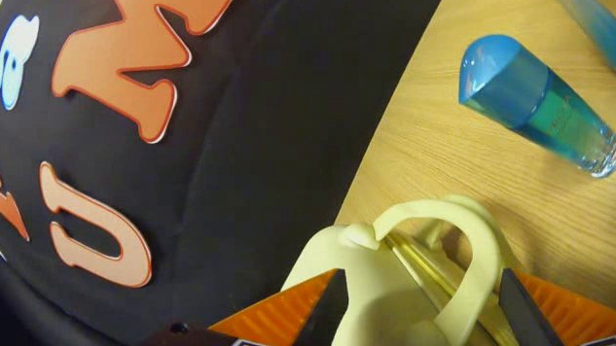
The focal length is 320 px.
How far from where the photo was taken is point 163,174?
58.1 cm

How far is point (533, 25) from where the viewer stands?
27.6cm

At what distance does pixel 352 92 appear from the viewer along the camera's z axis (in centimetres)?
61.7

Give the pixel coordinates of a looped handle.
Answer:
(479, 265)

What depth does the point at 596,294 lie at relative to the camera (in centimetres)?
14.1

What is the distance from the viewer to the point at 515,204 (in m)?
0.251

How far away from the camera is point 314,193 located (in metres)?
0.668

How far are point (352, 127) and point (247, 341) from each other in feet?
1.931

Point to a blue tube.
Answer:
(592, 25)

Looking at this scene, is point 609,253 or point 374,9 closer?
point 609,253

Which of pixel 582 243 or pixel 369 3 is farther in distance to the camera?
pixel 369 3

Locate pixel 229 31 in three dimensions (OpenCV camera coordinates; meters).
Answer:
(-0.168, -0.282, 0.517)

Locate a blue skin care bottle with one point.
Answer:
(543, 117)

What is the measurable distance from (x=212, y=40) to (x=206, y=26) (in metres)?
0.033

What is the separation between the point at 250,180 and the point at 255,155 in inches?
2.20

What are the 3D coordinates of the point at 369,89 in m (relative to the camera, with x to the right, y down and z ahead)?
(0.124, -0.199, 0.625)

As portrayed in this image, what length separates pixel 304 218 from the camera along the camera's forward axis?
26.65 inches

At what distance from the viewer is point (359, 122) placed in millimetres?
644

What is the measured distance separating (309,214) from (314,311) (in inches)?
22.00

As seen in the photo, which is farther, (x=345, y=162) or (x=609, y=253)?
(x=345, y=162)
